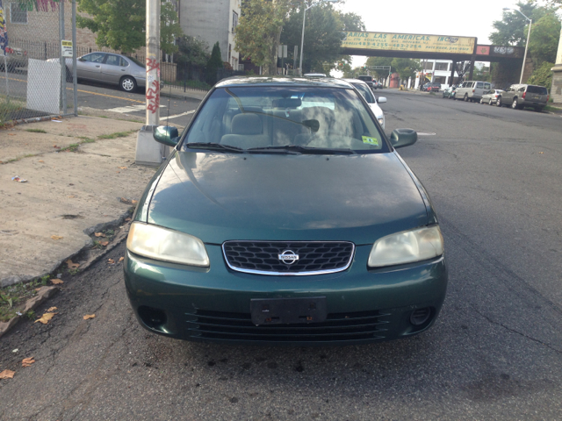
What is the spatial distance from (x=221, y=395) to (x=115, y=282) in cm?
173

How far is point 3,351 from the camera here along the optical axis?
287cm

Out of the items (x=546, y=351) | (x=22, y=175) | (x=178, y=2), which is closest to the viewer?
(x=546, y=351)

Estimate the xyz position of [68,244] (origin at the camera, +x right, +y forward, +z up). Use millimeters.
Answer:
(-1895, 4355, -301)

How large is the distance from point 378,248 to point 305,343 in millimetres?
621

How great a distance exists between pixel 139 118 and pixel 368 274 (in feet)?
40.6

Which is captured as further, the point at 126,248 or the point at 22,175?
the point at 22,175

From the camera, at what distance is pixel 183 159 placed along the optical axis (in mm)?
3416

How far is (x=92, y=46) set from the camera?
28828mm

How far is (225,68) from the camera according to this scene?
31953 mm

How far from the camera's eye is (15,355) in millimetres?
2828

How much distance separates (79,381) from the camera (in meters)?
2.57

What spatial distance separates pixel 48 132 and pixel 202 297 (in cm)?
861

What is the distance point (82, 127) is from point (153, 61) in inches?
135

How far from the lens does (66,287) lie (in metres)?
3.73

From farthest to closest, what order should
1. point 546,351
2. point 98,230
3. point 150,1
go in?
point 150,1
point 98,230
point 546,351

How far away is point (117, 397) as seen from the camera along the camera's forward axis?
7.98 ft

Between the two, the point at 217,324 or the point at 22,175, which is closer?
the point at 217,324

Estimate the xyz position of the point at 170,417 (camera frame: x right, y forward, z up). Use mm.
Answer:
(-517, 2297, -970)

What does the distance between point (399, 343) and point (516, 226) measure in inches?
126

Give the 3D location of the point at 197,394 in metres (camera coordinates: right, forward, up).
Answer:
(-0.42, 2.46, -0.93)

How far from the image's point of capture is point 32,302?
3373 millimetres

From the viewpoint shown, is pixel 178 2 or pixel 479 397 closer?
pixel 479 397
